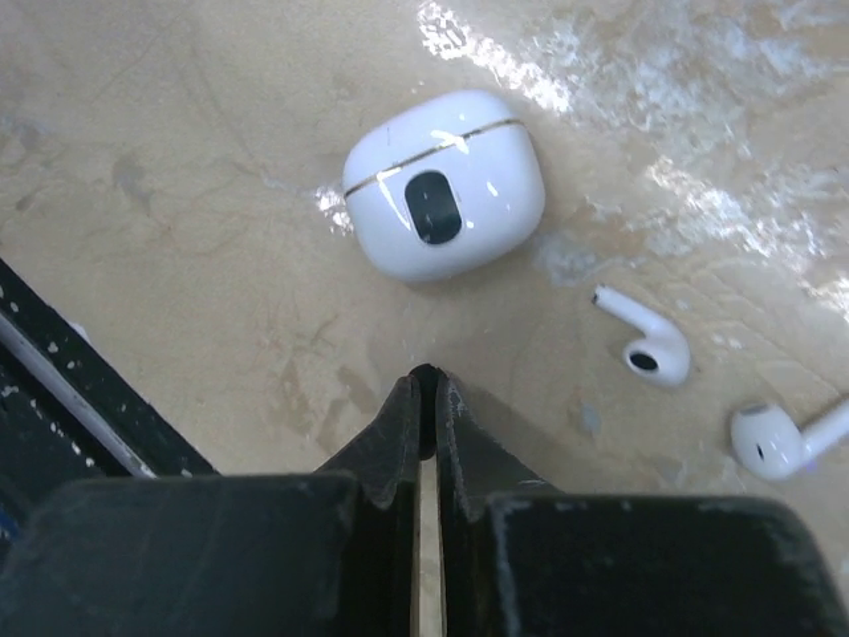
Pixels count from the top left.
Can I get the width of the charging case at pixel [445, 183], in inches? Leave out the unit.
2.0
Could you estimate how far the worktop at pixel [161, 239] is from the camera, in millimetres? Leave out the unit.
194
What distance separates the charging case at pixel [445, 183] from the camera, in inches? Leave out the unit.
5.2
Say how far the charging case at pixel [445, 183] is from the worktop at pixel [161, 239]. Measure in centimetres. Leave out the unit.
12.2
